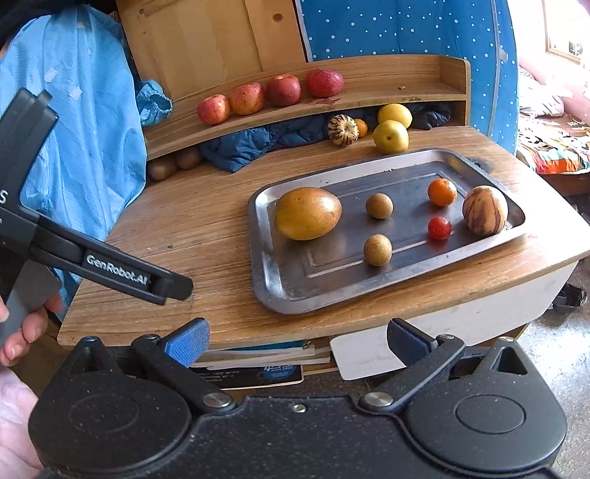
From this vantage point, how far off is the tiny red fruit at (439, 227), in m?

Around 0.238 m

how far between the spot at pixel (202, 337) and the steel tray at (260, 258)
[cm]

Around 14.8 cm

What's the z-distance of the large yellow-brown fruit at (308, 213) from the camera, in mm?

Around 253 mm

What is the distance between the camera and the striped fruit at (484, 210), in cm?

Around 21.3 cm

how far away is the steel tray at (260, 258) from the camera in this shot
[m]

Around 0.258 m

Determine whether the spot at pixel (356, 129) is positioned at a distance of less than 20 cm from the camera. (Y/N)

N

